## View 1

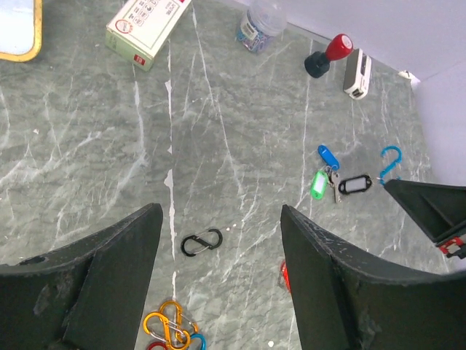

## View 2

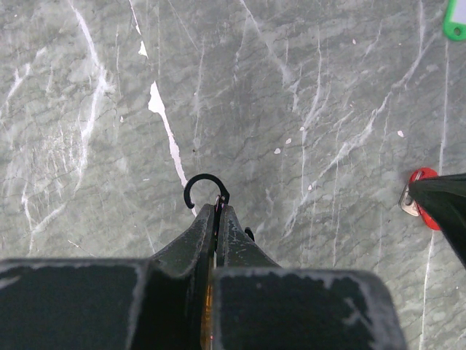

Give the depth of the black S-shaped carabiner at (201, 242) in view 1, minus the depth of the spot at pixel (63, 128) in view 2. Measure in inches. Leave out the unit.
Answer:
5.0
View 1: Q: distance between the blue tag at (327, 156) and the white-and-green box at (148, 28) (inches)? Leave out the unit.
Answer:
12.5
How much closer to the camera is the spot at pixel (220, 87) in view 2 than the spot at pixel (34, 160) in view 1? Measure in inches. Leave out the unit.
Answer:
2.6
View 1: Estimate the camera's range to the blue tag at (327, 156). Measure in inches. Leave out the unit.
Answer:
18.2
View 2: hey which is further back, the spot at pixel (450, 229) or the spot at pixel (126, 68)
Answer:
spot at pixel (126, 68)
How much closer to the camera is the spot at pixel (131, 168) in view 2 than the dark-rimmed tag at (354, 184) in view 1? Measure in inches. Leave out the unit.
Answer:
10.4
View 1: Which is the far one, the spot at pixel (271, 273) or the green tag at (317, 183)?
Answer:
green tag at (317, 183)
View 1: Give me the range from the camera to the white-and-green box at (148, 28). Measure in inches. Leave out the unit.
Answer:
12.6
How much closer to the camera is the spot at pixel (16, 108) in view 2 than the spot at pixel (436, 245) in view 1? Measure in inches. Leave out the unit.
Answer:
3.5
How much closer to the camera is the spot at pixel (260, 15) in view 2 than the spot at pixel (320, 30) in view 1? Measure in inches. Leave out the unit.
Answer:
13.6
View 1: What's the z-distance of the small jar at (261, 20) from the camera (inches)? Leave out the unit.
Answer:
15.5
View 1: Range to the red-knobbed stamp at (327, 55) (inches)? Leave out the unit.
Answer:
18.3
